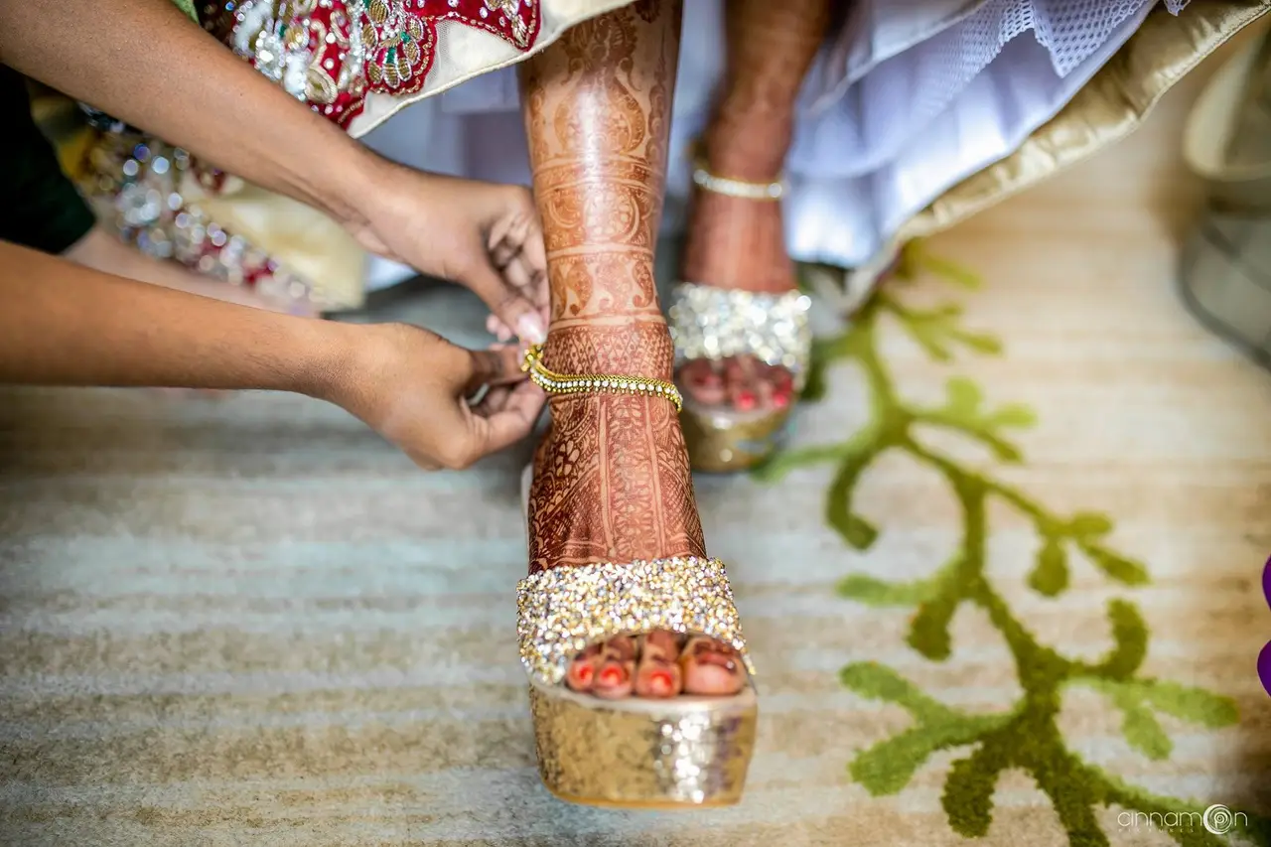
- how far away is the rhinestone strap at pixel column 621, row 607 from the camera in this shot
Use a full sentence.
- Along the camera's viewing axis, the rhinestone strap at pixel column 621, row 607 is 520 millimeters out.
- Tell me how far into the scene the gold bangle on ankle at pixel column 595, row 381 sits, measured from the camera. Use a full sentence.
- Measured from the camera, the gold bangle on ankle at pixel column 595, row 381 is 584 millimeters away.
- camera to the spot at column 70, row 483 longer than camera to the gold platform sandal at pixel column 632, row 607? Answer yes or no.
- yes
